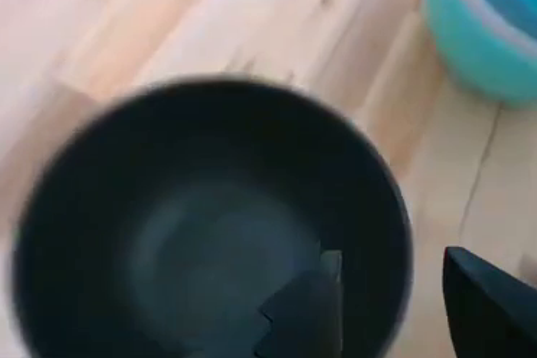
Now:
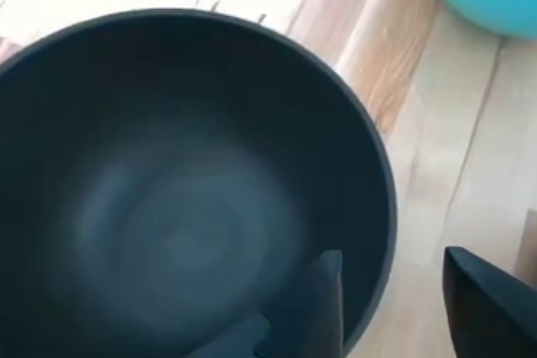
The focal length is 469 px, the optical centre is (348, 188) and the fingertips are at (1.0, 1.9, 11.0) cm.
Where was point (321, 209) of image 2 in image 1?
[342, 248]
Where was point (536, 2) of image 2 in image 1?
[529, 73]
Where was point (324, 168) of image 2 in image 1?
[346, 213]
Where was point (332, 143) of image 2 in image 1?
[356, 193]
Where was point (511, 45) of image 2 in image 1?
[508, 110]
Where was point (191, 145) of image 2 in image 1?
[228, 189]
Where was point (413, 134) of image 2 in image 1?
[420, 186]
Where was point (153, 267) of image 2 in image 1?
[192, 295]
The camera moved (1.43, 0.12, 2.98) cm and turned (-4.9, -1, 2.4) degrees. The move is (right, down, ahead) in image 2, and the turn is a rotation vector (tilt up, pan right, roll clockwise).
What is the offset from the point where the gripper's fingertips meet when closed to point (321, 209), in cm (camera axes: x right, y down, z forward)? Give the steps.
Same point in image 1: (342, 248)
Lens distortion: small
With the camera's turn undone = (342, 248) rotated by (4.9, 1, -2.4) degrees = (352, 208)
Disparity in x = 352 - 321 = 31 px
Pixels from centre = 352 - 348 = 4 px
Depth = (focal length · move right - pixels from centre · move ahead) / disparity = (469 · 1.43 - 4 · 2.98) / 31 = (670.67 - 11.92) / 31 = 658.75 / 31 = 21.2 cm
Right of the camera = (x - centre x) · depth / focal length = (321 - 348) · 21.2 / 469 = -1.2 cm
Down from the camera = (y - centre y) · depth / focal length = (209 - 188) · 21.2 / 469 = 0.9 cm
From the fingertips = (right, down, depth) - fingertips = (-1.2, 0.9, 21.2) - (1.0, 1.9, 11.0) = (-2.2, -1.0, 10.2) cm
If I closed now, would that point be between the fingertips? no
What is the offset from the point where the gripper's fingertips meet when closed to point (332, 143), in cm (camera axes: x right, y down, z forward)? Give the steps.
Same point in image 1: (356, 193)
Lens distortion: small
With the camera's turn undone = (356, 193) rotated by (4.9, 1, -2.4) degrees = (364, 152)
Disparity in x = 364 - 332 = 32 px
Pixels from centre = 364 - 348 = 16 px
Depth = (focal length · move right - pixels from centre · move ahead) / disparity = (469 · 1.43 - 16 · 2.98) / 32 = (670.67 - 47.68) / 32 = 622.99 / 32 = 19.5 cm
Right of the camera = (x - centre x) · depth / focal length = (332 - 348) · 19.5 / 469 = -0.7 cm
Down from the camera = (y - centre y) · depth / focal length = (143 - 188) · 19.5 / 469 = -1.9 cm
From the fingertips = (right, down, depth) - fingertips = (-0.7, -1.9, 19.5) - (1.0, 1.9, 11.0) = (-1.7, -3.8, 8.5) cm
If I closed now, would that point be between the fingertips? no
